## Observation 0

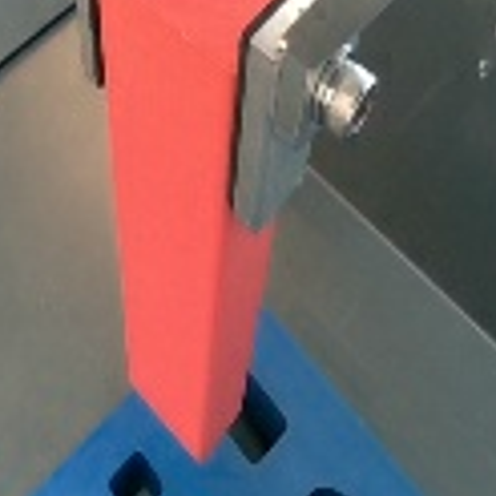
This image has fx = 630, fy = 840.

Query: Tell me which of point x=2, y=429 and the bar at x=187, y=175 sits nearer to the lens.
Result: Point x=2, y=429 and the bar at x=187, y=175 differ in depth, and the closer of them is the bar at x=187, y=175.
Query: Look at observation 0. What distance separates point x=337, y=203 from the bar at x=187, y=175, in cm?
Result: Measured in 3D, the distance from point x=337, y=203 to the bar at x=187, y=175 is 34.7 cm.
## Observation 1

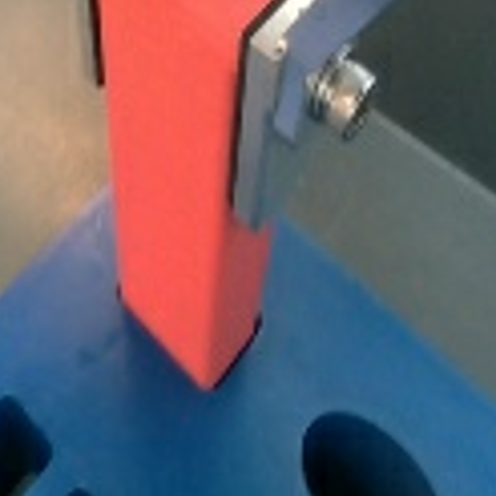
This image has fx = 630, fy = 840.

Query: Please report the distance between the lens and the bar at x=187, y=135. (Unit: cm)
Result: The camera depth at the bar at x=187, y=135 is 13.3 cm.
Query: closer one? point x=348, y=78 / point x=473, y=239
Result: Of point x=348, y=78 and point x=473, y=239, the shallower in depth is point x=348, y=78.
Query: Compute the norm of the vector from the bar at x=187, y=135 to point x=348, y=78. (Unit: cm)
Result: From the bar at x=187, y=135 to point x=348, y=78 it is 3.8 cm.
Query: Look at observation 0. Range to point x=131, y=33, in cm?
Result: The z-distance from the camera to point x=131, y=33 is 13.0 cm.
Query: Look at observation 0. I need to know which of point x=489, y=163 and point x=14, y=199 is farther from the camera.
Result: Of point x=489, y=163 and point x=14, y=199, the one farther from the camera is point x=14, y=199.
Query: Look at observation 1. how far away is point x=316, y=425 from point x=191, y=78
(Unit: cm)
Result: Point x=191, y=78 and point x=316, y=425 are 10.2 cm apart.
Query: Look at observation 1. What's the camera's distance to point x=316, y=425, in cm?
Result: Seen from the camera, point x=316, y=425 lies at a depth of 19.5 cm.
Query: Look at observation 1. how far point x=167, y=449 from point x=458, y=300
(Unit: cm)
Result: The actual distance between point x=167, y=449 and point x=458, y=300 is close to 15.6 cm.
